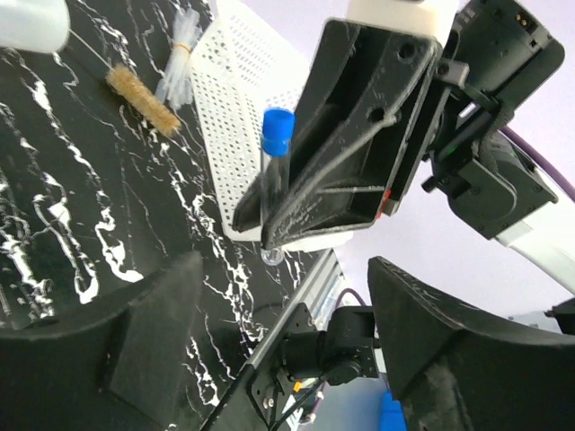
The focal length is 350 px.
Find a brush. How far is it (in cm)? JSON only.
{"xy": [127, 84], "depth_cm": 38.0}
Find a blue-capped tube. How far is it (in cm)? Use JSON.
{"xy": [278, 127], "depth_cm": 13.5}
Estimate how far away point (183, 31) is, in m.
0.487
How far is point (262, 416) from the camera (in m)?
0.431
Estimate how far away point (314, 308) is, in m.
0.638
